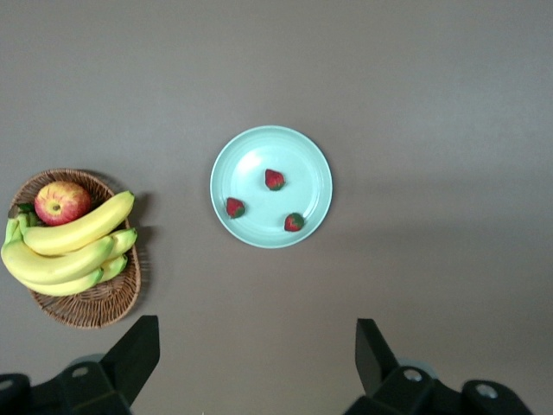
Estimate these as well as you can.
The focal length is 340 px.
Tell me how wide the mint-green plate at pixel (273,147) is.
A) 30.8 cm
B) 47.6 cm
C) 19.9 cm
C)
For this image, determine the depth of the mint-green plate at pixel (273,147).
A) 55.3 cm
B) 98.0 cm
A)
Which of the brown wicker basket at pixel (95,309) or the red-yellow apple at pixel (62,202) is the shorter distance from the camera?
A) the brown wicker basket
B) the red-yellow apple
B)
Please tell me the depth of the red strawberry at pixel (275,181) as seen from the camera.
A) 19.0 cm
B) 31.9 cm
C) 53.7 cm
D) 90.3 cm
C)
